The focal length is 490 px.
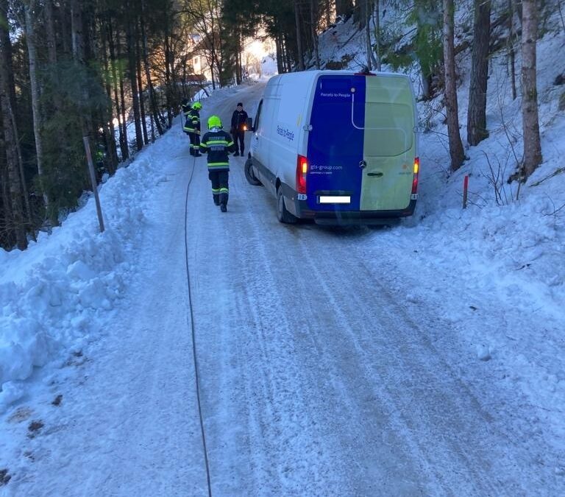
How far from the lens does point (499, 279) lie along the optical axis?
5.89 metres

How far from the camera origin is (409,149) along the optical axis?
771 cm

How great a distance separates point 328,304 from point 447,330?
1333mm

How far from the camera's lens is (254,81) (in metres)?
62.2

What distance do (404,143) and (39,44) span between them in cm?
1720

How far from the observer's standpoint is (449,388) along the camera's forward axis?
403cm

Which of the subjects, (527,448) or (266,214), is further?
(266,214)

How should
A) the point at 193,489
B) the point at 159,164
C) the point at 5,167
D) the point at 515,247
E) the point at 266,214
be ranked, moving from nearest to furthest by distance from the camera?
the point at 193,489
the point at 515,247
the point at 266,214
the point at 159,164
the point at 5,167

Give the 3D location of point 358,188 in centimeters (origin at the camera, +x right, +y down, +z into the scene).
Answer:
(119, -93, 773)

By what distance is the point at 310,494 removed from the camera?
118 inches

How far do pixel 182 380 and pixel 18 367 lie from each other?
51.8 inches

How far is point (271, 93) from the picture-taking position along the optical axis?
10414 mm

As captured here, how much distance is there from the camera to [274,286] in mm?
6125

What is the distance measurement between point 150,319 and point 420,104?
42.8 feet

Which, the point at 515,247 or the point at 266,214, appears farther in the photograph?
the point at 266,214

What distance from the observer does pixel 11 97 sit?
22219mm

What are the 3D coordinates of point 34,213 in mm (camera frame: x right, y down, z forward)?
(-11443, -1632, 22859)

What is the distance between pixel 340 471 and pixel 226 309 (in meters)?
2.65

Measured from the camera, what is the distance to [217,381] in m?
4.14

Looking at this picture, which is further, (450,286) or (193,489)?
(450,286)

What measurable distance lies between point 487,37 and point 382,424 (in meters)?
8.83

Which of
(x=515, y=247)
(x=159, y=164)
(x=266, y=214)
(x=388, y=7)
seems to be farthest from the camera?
(x=388, y=7)

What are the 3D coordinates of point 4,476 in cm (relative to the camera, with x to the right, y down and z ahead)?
(-175, 143, 311)
